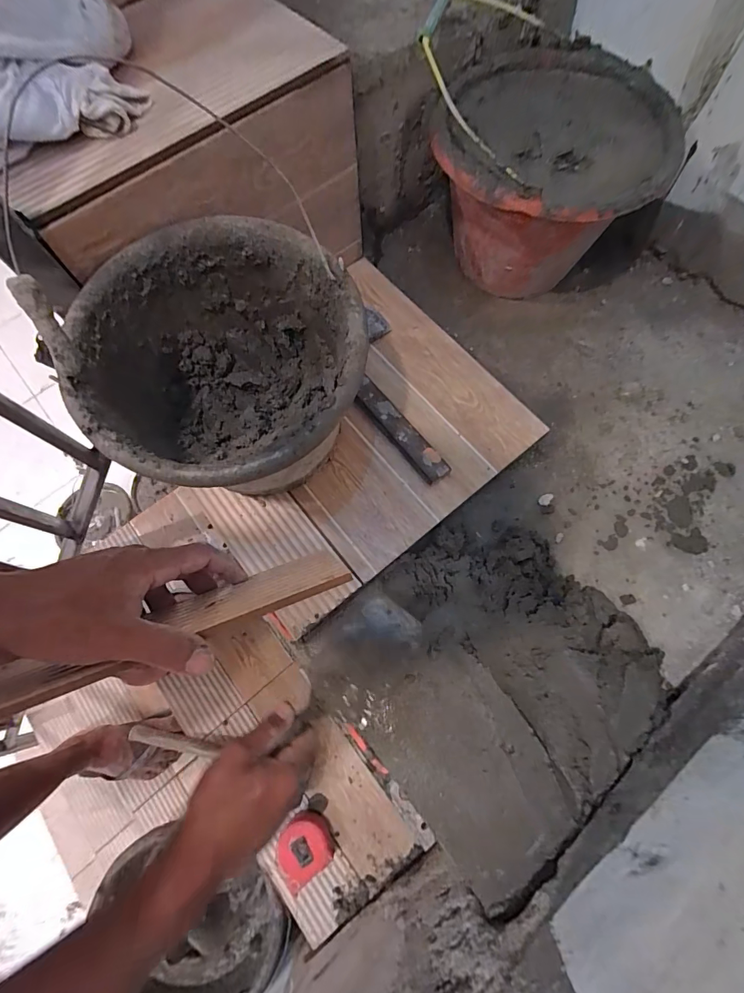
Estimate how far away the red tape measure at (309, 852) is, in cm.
57.4
